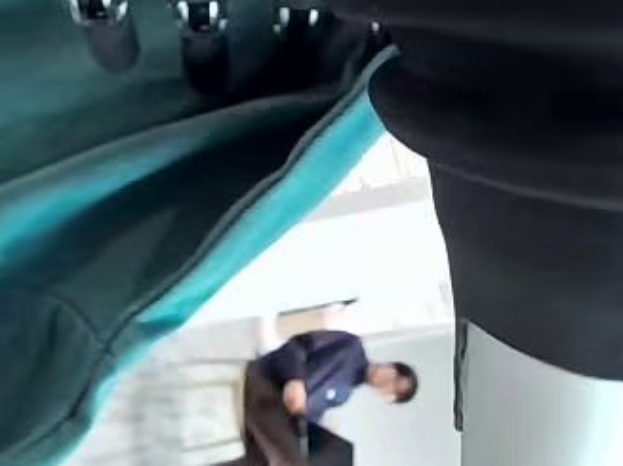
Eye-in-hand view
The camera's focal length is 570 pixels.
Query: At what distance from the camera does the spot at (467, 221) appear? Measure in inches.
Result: The depth is 2.7 in.
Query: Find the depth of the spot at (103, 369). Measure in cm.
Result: I'd estimate 13.2 cm.
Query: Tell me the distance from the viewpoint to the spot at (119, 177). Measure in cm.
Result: Approximately 14.7 cm.
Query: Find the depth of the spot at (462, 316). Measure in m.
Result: 0.076 m from the camera.
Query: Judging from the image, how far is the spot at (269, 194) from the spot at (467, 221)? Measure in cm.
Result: Just about 5.3 cm.
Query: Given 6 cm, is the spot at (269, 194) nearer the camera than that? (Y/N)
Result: N.
